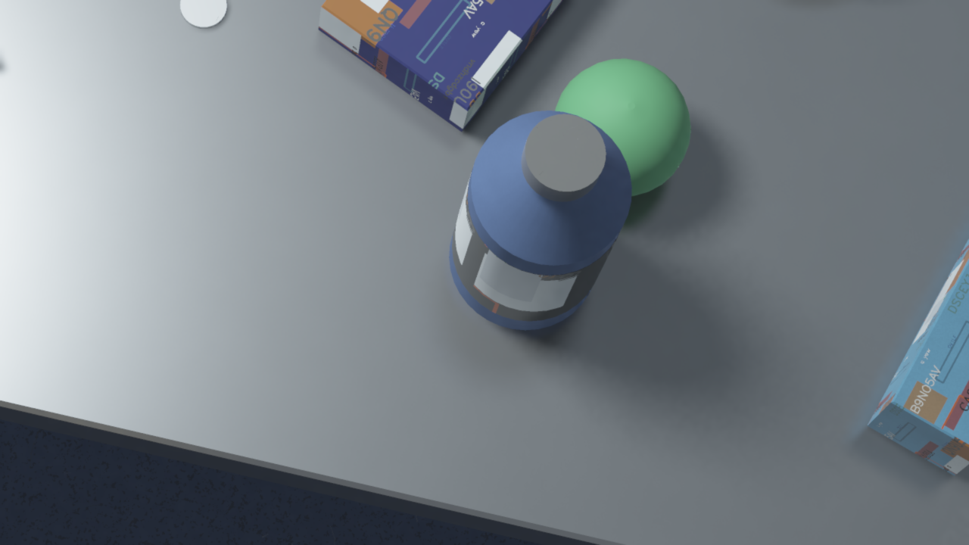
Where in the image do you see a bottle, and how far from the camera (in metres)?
(538, 219), 1.107 metres

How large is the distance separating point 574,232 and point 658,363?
0.408ft

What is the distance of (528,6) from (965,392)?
0.24m

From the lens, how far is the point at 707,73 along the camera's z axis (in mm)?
1254

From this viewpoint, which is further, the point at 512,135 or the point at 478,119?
the point at 478,119

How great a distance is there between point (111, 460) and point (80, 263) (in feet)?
3.07

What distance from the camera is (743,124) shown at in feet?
4.10

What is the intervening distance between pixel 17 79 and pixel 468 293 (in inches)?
8.16

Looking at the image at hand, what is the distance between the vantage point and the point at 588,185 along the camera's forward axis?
108.6 cm

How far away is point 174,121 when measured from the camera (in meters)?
1.23

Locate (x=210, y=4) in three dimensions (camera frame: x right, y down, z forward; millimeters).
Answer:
(-115, -112, 1239)

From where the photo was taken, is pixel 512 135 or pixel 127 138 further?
pixel 127 138

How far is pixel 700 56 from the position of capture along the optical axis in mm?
1256

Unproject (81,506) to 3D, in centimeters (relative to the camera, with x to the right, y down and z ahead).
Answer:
(-28.8, 16.8, 211.5)

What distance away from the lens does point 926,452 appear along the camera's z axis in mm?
1209

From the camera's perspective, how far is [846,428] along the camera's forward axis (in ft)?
4.00

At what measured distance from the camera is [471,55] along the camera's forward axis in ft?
3.99
